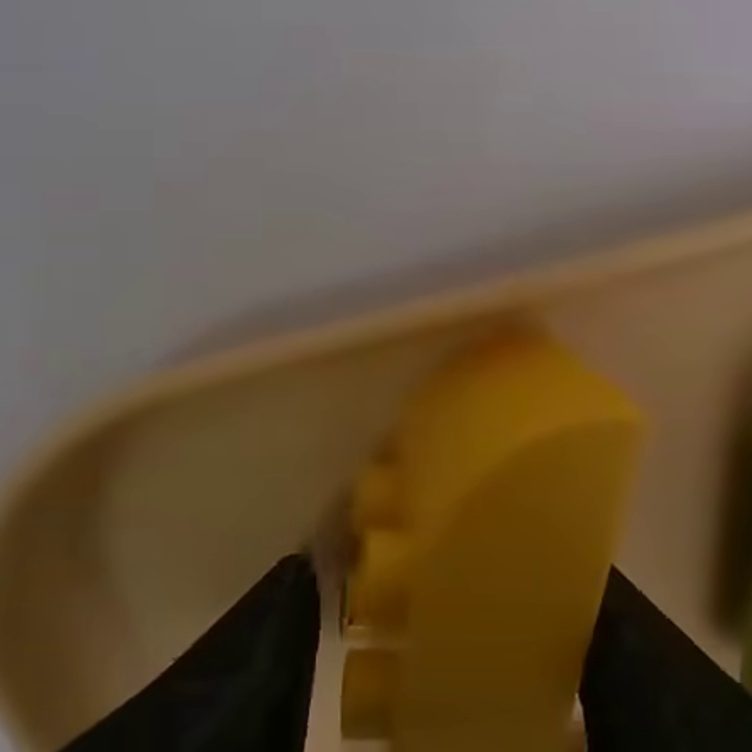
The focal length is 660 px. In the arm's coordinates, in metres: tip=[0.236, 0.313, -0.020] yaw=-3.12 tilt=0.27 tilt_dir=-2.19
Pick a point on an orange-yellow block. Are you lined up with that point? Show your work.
Orange-yellow block: at (511, 565)
Going straight down, the gripper lands at: (442, 592)
Gap right in the picture ≈ 0.003 m
Gap up in the picture ≈ 0.018 m
Picture right, in the arm's axes = (cos(yaw), sin(yaw)) = (cos(-3.12), sin(-3.12)) = (-1.000, -0.022)
Picture up, in the arm's axes = (-sin(yaw), cos(yaw)) = (0.022, -1.000)
Move = gap right × picture right + gap up × picture up = 0.003 × (-1.000, -0.022) + 0.018 × (0.022, -1.000) = (-0.003, -0.018) m
New position = tip + move = (0.236, 0.313) + (-0.003, -0.018) = (0.233, 0.295) m
Length of the move = √((-0.003)² + (-0.018)²) = 0.018 m
Lined up (within 0.02 m)? 0.018 < 0.02, so yes
